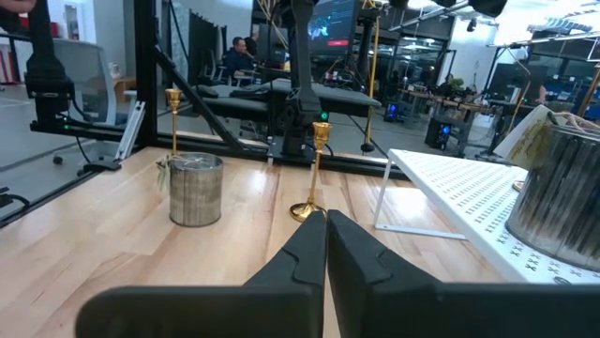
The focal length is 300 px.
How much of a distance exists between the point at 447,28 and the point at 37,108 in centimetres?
501.0

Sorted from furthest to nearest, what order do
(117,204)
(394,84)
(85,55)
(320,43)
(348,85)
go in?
(394,84), (85,55), (348,85), (320,43), (117,204)

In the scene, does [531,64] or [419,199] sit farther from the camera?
[531,64]

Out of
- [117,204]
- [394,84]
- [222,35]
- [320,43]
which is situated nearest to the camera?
[117,204]

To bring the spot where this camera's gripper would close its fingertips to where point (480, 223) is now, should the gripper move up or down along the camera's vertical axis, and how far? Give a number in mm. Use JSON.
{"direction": "down", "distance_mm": 28}

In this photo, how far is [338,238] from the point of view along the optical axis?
84 millimetres

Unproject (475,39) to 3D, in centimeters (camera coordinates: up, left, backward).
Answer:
(186.3, -252.8, -430.3)

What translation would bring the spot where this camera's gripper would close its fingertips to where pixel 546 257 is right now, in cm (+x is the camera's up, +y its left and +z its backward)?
(-4.5, -17.3, -11.4)

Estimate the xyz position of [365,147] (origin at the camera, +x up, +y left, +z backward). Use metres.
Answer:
(0.107, -0.309, -1.410)

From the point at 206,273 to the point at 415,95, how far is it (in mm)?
4640

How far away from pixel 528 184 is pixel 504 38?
510.9 cm

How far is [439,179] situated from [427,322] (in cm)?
36.2

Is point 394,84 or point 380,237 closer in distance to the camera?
point 380,237

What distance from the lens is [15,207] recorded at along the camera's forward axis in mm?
421

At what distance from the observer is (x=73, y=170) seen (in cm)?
57.5

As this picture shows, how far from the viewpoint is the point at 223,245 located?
0.413 meters

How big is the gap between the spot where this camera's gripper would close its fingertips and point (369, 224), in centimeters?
43.9

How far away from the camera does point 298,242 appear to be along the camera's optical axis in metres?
0.078

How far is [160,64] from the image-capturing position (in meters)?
0.688

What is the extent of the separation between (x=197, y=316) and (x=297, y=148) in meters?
0.734

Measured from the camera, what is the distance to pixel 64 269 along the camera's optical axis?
33.1 cm

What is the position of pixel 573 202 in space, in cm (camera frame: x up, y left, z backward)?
(-2.2, -19.4, -21.3)

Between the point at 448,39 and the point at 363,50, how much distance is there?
3805 mm

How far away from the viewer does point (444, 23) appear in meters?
4.406

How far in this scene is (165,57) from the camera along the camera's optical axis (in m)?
0.690

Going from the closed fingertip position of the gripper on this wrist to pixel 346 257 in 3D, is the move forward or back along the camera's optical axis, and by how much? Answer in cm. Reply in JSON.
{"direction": "back", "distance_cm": 3.3}

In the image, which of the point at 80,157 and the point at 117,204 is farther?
the point at 80,157
